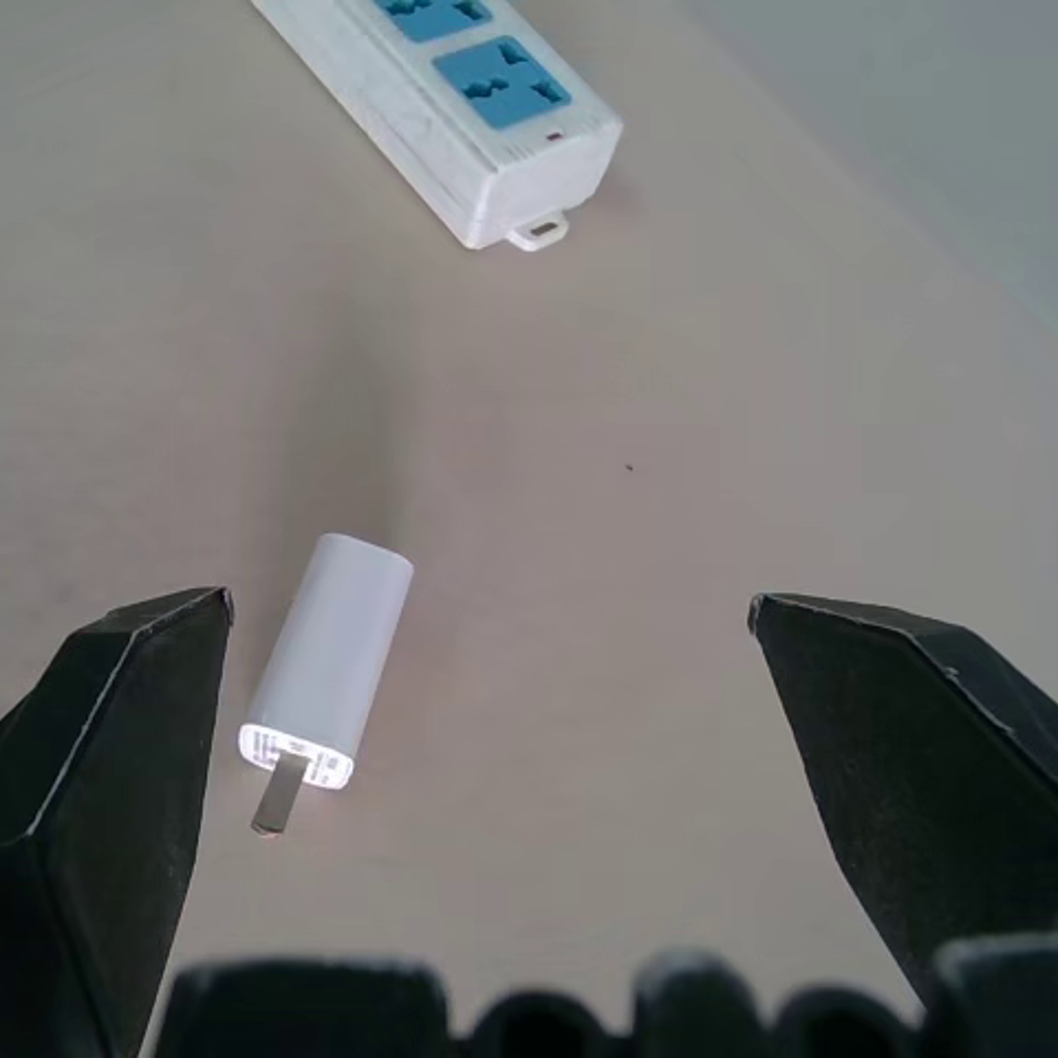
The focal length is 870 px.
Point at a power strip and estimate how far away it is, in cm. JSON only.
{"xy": [474, 109], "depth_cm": 26.3}
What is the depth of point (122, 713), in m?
0.069
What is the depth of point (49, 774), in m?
0.062
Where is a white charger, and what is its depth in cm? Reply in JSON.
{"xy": [314, 699], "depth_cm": 18.5}
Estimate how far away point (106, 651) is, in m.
0.074
